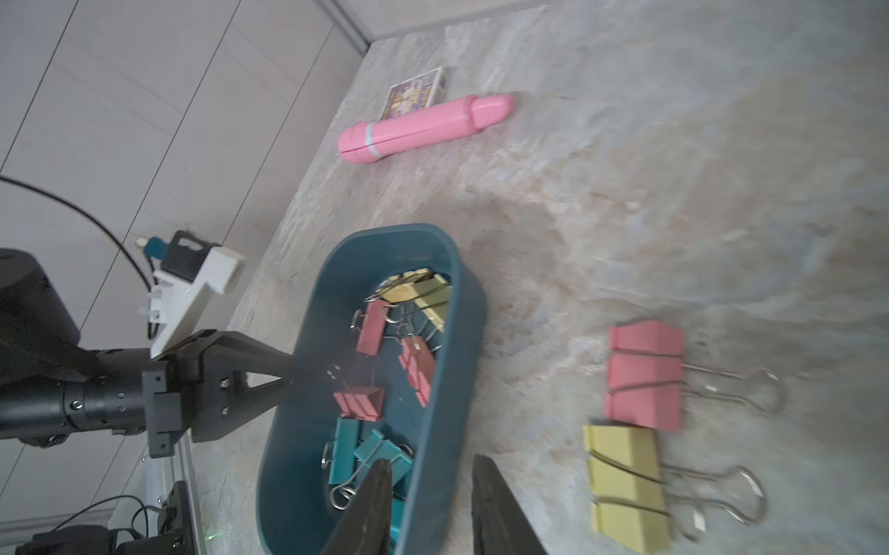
If we keep only the pixel columns to the left of the pink tube's center, is the pink clip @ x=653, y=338's center kept? No
If the frame were rotated by two half-turns, where would the pink tube sit relative to the pink clip, right or left? Left
